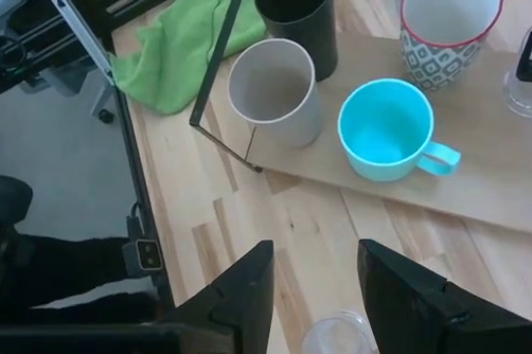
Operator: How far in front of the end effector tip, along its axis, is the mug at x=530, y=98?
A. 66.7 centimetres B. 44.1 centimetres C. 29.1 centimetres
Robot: C.
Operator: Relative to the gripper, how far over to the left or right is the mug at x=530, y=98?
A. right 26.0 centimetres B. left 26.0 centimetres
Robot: A.
